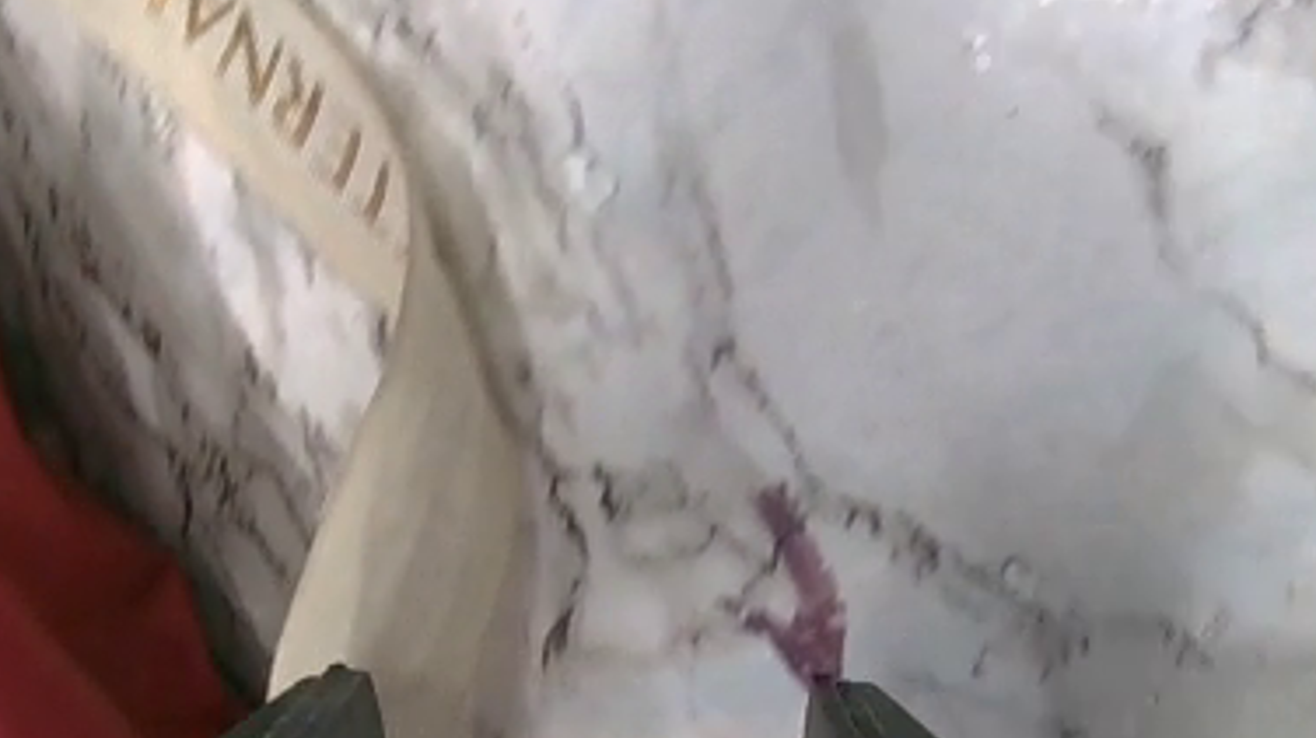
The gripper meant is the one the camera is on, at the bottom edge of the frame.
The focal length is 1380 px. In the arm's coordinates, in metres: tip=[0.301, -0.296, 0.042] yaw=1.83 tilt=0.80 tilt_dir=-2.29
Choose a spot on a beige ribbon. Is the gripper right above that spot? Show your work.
Beige ribbon: at (411, 557)
Spot straight below the gripper: (696, 652)
Error right in the picture ≈ -0.035 m
Error up in the picture ≈ 0.010 m
Picture right, in the arm's axes = (cos(yaw), sin(yaw)) = (cos(1.83), sin(1.83)) = (-0.256, 0.967)
Picture up, in the arm's axes = (-sin(yaw), cos(yaw)) = (-0.967, -0.256)
Move = error right × picture right + error up × picture up = -0.035 × (-0.256, 0.967) + 0.010 × (-0.967, -0.256) = (-0.001, -0.036) m
New position = tip + move = (0.301, -0.296) + (-0.001, -0.036) = (0.300, -0.332) m
Distance to move = √((-0.001)² + (-0.036)²) = 0.036 m
Lined up (within 0.02 m)? 0.036 ≥ 0.02, so no
